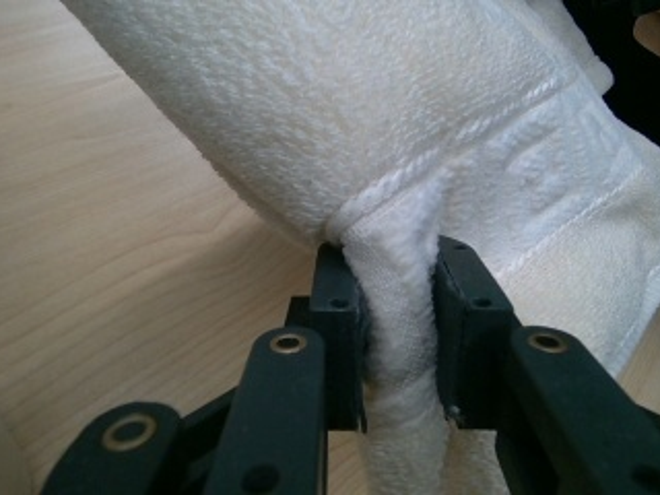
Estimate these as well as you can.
Question: How far is the towel at 446,124 from me, looking through this camera?
Answer: Approximately 0.095 meters.

Question: From the camera's point of view, is point 372,128 more than 0.047 meters away? True or false?
Answer: True.

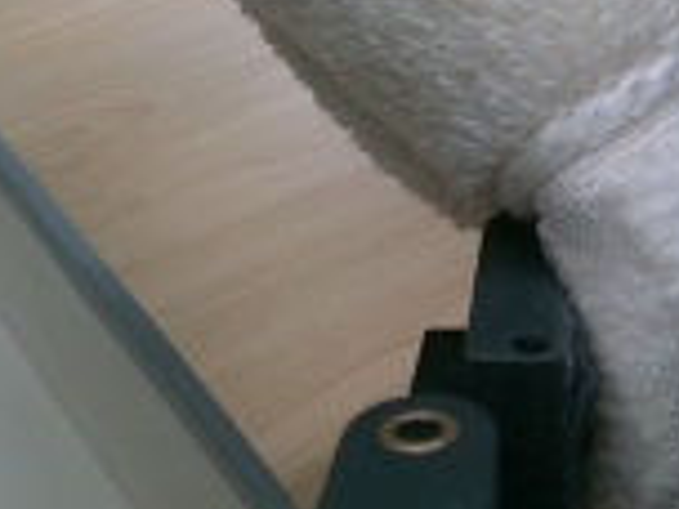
Question: How far is point 2,399 from me, looking through this camera?
Answer: Approximately 0.298 meters.

Question: From the camera's point of view, is point 408,328 more than 0.7 meters away? True or false?
Answer: False.

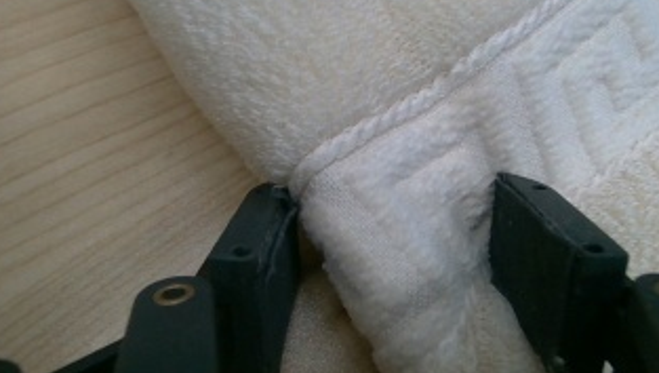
Question: How far is point 95,140 from me, looking through this camera?
Answer: Approximately 0.118 meters.

Question: From the camera's point of view, is point 420,43 more than 0.22 meters away? True or false?
Answer: False.

